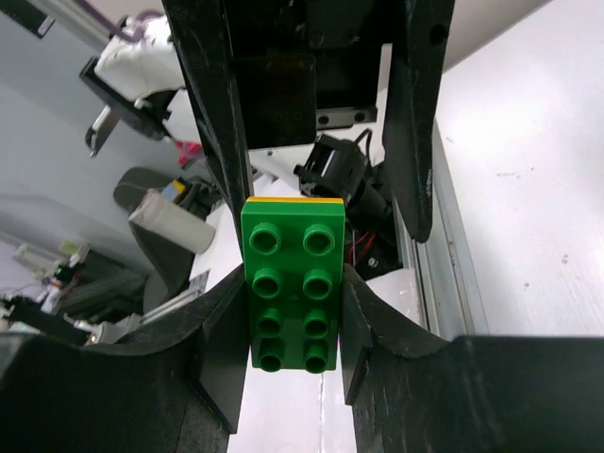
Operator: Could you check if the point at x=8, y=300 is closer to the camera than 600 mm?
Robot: nope
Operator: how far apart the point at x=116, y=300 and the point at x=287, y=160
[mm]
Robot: 2825 mm
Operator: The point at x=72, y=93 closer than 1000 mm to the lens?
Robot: nope
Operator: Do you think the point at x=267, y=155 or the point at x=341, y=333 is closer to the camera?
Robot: the point at x=341, y=333
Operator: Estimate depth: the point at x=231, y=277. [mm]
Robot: 122 mm
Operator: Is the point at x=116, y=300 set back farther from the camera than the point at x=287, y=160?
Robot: yep
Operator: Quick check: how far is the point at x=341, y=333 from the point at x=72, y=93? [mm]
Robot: 2875 mm
